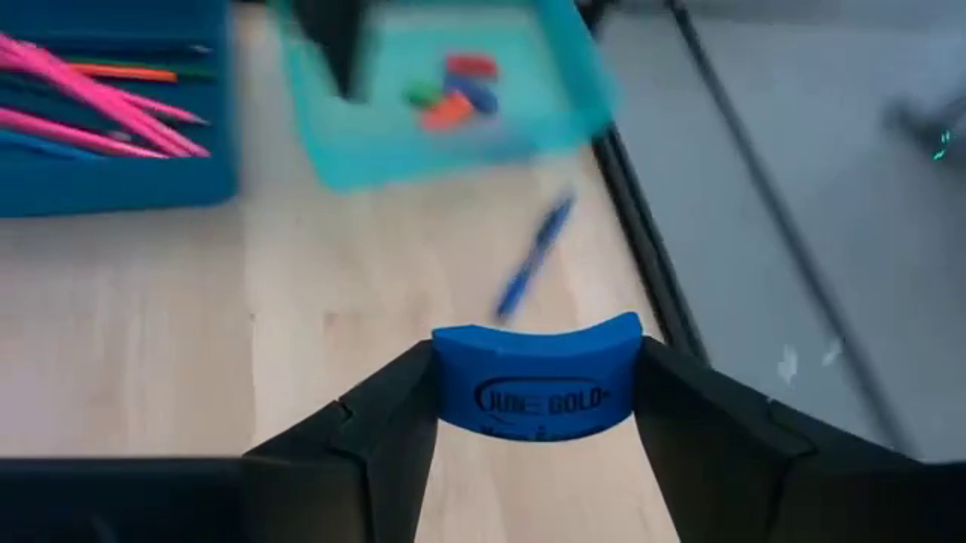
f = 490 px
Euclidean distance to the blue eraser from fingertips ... 0.016 metres
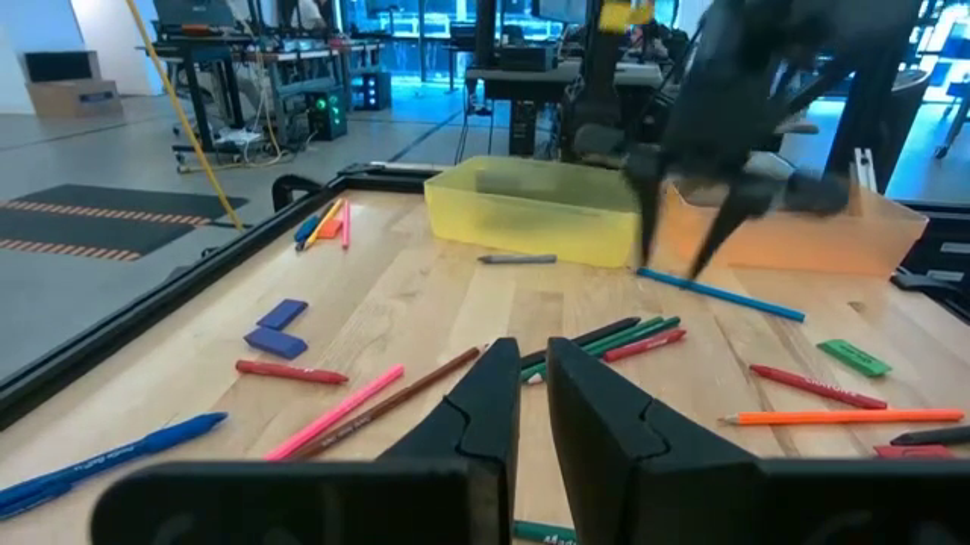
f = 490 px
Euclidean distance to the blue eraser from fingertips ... 0.373 metres
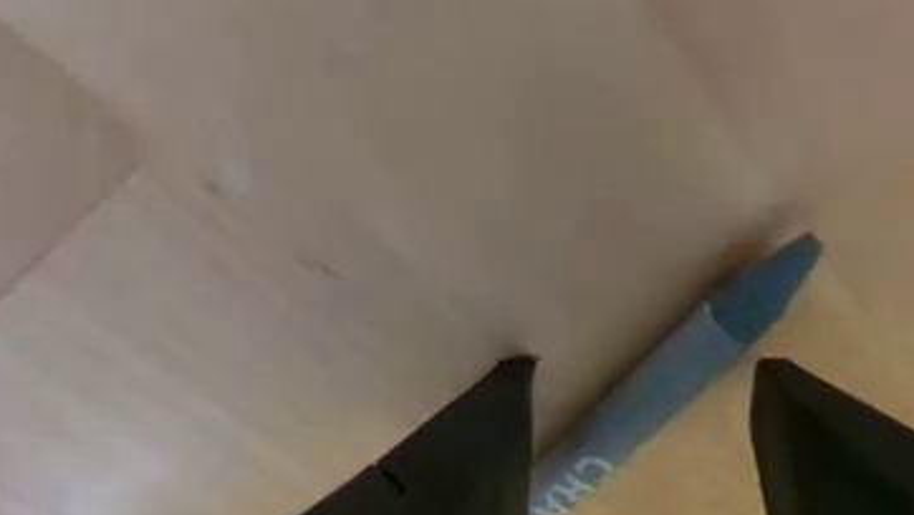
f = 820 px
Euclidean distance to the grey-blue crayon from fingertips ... 0.013 metres
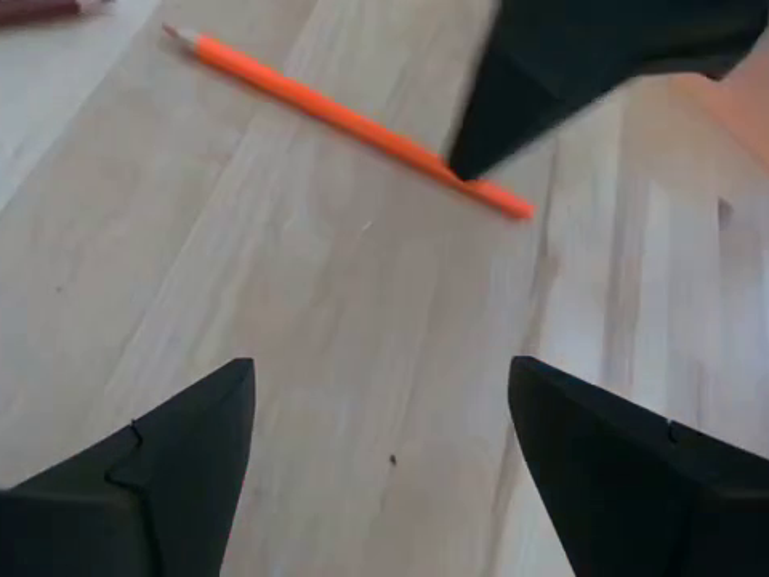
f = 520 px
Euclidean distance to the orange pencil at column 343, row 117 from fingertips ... 0.132 metres
